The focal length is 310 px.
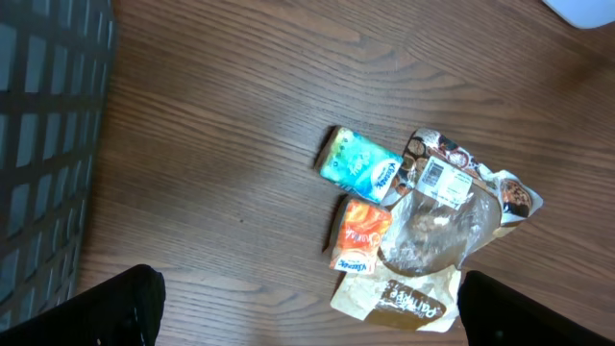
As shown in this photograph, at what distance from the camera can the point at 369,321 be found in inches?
14.25

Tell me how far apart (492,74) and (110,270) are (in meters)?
0.456

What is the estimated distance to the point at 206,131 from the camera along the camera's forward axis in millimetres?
302

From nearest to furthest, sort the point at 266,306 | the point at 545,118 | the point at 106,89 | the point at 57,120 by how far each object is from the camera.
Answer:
the point at 57,120 < the point at 106,89 < the point at 266,306 < the point at 545,118

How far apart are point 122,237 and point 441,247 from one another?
330mm

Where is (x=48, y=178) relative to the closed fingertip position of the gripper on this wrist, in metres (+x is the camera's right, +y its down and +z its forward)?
(-0.156, -0.031, 0.090)

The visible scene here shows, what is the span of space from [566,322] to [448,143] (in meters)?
0.300

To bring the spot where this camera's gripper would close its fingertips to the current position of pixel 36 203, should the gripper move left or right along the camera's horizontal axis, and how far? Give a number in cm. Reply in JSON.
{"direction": "left", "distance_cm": 15.4}

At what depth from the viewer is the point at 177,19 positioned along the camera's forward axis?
0.918 feet

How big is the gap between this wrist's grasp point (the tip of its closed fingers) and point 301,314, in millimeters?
292

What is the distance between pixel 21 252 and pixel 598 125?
22.53 inches

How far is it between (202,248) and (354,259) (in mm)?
157

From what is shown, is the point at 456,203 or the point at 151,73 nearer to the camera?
the point at 151,73

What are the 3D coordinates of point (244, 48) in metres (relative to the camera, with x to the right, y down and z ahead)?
(-0.061, -0.119, 0.294)

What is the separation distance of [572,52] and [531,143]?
11.3cm

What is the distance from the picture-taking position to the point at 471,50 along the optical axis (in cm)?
33.7

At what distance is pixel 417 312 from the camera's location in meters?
0.348

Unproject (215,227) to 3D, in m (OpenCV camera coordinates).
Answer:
(-0.096, 0.055, 0.320)

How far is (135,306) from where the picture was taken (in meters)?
0.084

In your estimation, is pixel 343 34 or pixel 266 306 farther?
pixel 266 306

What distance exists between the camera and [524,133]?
368mm

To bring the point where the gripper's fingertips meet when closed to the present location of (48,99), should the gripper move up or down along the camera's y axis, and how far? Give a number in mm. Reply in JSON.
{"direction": "up", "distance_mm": 74}

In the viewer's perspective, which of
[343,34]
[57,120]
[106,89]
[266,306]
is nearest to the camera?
[57,120]

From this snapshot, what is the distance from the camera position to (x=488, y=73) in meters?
0.346

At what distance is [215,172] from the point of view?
31.0cm

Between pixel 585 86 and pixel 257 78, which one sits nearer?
pixel 257 78

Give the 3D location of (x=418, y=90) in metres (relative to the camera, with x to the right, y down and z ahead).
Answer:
(0.117, -0.089, 0.334)
